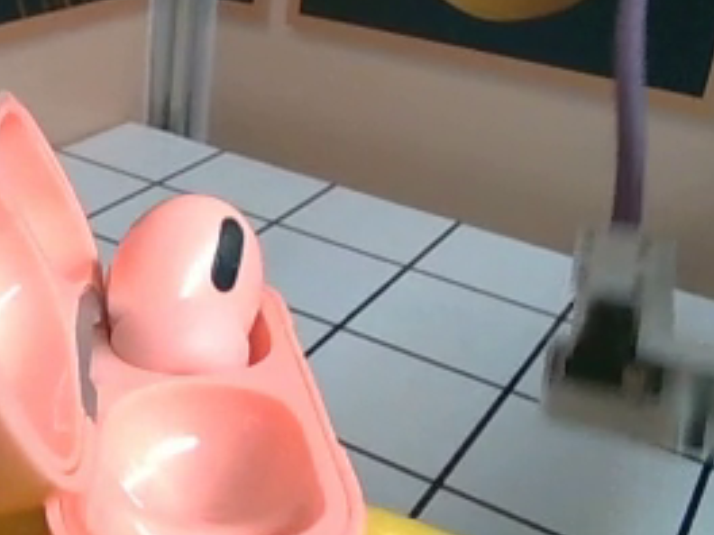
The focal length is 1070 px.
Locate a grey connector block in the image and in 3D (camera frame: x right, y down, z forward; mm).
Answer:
(626,352), at (65, 20, 281)

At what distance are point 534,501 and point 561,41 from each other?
0.384 meters

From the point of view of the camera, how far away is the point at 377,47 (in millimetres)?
844

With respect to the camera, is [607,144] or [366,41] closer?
[607,144]

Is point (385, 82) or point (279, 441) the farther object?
point (385, 82)

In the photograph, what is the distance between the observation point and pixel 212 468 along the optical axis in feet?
0.251

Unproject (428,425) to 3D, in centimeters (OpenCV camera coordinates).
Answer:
(3.4, 7.8, 55.7)

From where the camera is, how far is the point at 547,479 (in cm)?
53.1

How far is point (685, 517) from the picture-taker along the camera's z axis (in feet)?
1.718

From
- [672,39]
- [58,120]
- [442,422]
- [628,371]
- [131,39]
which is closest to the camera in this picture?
[628,371]

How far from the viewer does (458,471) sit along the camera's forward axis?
526 millimetres

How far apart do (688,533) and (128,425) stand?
475 mm

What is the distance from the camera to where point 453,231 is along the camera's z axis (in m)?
0.778

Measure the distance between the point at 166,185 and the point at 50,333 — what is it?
72.2cm

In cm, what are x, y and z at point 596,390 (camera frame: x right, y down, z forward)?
(5.8, 3.0, 28.5)

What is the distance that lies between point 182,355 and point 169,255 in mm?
12

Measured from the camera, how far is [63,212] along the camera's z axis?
0.322 feet

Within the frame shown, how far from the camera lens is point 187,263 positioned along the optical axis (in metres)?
0.095
